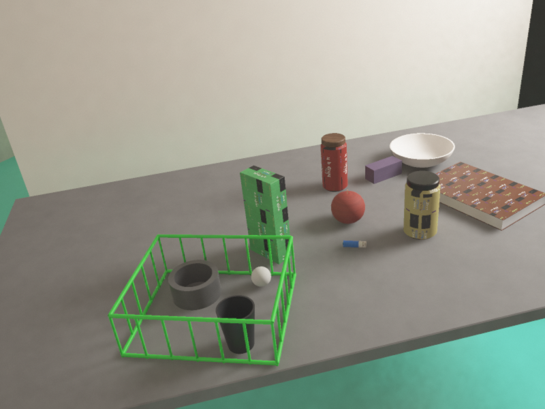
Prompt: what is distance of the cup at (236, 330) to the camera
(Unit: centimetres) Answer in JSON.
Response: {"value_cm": 87.7}

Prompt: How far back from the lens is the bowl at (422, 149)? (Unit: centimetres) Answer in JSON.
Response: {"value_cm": 152.0}

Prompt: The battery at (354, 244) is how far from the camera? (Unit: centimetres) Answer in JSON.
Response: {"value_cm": 114.6}

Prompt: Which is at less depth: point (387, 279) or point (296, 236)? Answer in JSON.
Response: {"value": "point (387, 279)"}

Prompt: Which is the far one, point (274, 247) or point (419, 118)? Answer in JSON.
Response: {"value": "point (419, 118)"}

